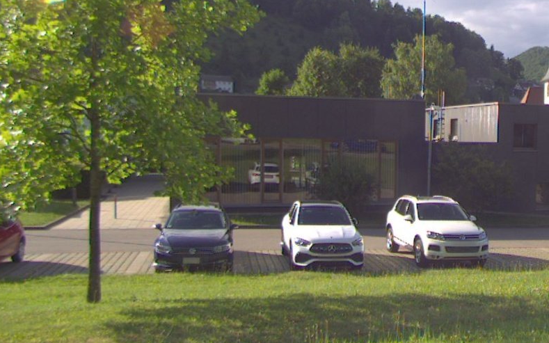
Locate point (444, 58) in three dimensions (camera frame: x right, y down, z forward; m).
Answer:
(17.93, -11.55, 70.84)

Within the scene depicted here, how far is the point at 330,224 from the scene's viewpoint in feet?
57.8

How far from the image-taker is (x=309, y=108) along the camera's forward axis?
3020 centimetres

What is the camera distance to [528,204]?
103 feet

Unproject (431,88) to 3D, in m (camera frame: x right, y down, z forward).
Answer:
(16.10, -8.24, 69.12)

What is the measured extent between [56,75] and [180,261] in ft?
26.9

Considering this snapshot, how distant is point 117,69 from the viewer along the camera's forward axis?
8892mm

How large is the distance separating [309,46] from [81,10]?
5204 centimetres

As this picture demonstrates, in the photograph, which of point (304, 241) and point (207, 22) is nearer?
point (207, 22)

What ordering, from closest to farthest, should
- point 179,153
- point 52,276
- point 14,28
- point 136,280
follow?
point 179,153 < point 14,28 < point 136,280 < point 52,276

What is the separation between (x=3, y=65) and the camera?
10.8 metres

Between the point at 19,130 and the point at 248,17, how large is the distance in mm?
3381

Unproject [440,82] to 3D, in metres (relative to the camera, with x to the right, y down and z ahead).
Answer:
(17.25, -8.97, 69.91)

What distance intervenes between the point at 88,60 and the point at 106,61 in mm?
1470

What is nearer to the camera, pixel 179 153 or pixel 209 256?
pixel 179 153

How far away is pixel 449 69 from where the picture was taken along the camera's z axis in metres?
74.0

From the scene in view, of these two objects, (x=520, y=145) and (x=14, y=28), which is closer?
(x=14, y=28)

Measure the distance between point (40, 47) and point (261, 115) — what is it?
65.9ft

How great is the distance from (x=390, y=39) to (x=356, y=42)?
668 centimetres

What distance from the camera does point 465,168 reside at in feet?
92.7

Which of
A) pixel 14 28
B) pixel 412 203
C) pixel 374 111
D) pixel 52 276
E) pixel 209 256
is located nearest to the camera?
pixel 14 28

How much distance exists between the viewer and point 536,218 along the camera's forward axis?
28757mm

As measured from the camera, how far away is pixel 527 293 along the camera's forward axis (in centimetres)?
933
